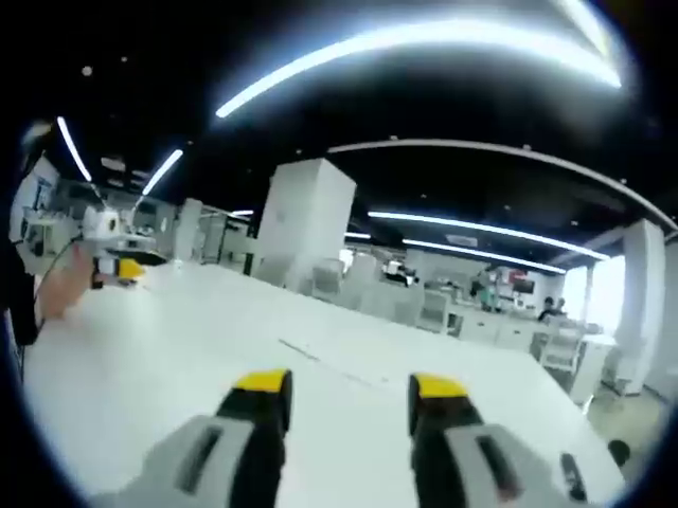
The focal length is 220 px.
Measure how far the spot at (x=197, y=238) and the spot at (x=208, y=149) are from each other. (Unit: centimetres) Roughly 264.5 centimetres
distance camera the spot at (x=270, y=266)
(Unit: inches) Roughly 110.8 inches
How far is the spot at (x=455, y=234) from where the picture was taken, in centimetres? Roughly 459.0 centimetres
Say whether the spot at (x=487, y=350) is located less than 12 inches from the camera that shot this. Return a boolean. False
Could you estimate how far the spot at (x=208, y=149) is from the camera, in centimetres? Roughly 286.4 centimetres
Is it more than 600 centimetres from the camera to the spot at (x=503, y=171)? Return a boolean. False
